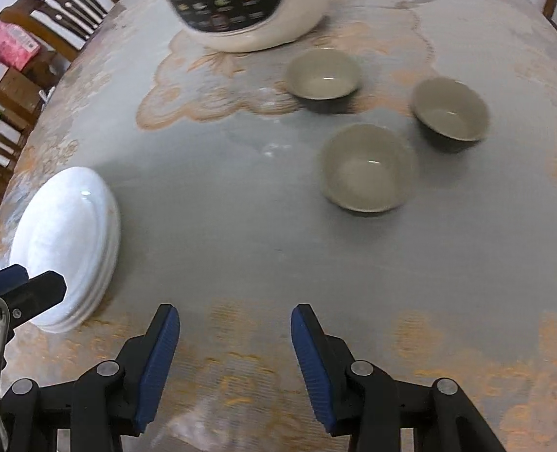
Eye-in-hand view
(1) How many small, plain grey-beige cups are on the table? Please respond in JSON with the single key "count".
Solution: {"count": 3}
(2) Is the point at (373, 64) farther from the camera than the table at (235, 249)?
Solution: Yes
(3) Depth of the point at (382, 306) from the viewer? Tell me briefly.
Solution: Close to 16.6 centimeters.
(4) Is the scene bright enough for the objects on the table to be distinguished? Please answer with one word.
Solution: Yes
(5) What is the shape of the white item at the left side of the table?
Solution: The white item is round.
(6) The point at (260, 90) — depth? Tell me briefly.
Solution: Roughly 24.5 centimeters.
